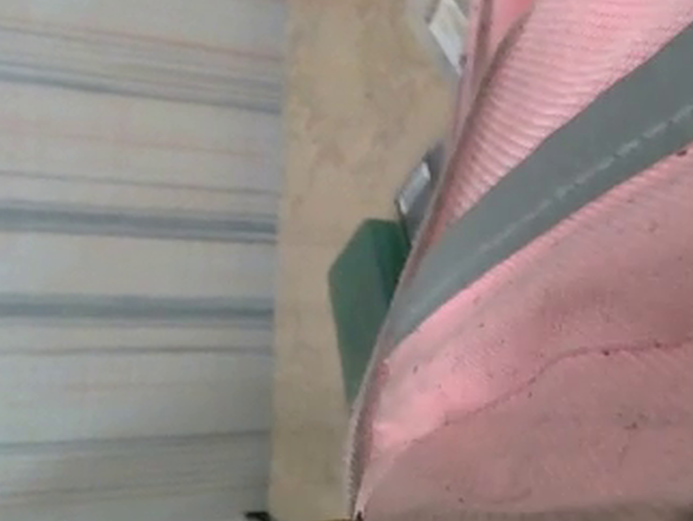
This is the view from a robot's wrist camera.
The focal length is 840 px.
Input: is pixel (332,332) behind pixel (203,222) depth-wise
[A] No
[B] Yes
Output: A
Input: what is distance of pixel (35,44) to the camera
[A] 29.7 centimeters
[B] 45.4 centimeters
[C] 19.4 centimeters
[D] 69.4 centimeters
Output: D
Input: What distance is pixel (108,196) from the camera at?
[A] 71.7 centimeters
[B] 49.4 centimeters
Output: A
Input: how far away is pixel (138,156) from the camera in this shot
[A] 72.5 centimeters
[B] 33.6 centimeters
[C] 15.5 centimeters
Output: A
Input: Please tell me the depth of pixel (61,373) as seen from the camera.
[A] 70.9 centimeters
[B] 42.7 centimeters
[C] 25.7 centimeters
Output: A
Input: How far away does pixel (52,496) sit from the point where this was shot?
[A] 34.6 centimeters
[B] 71.0 centimeters
Output: B
